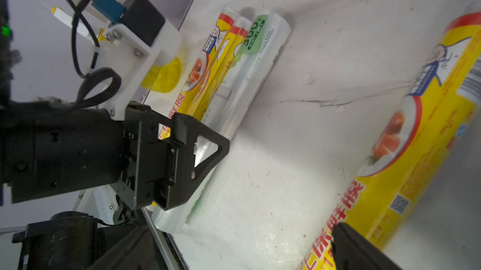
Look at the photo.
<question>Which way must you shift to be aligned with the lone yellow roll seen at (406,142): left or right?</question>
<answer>right</answer>
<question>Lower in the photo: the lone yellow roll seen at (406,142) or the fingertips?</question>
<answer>the fingertips</answer>
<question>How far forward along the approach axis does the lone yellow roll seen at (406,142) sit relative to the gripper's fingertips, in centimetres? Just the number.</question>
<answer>5.4</answer>
